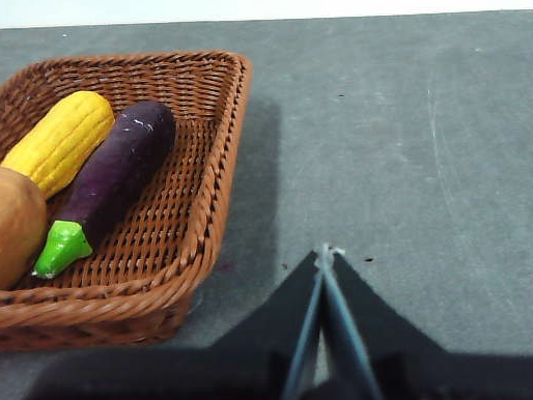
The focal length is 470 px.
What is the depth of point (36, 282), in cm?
25.7
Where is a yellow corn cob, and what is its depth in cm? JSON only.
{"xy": [61, 141], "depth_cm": 32.3}
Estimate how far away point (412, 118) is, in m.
0.447
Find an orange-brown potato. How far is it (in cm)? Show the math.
Location: (7, 224)
Edges: (18, 173), (18, 280)
Size in the image = 280 - 173 = 107 px
Real size ≈ 5.8 cm
Distance from the camera = focal length * real size / size in the image = 470 * 5.8 / 107 = 25.5 cm
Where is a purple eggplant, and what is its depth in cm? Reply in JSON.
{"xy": [114, 177], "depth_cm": 29.7}
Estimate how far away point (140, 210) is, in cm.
32.1
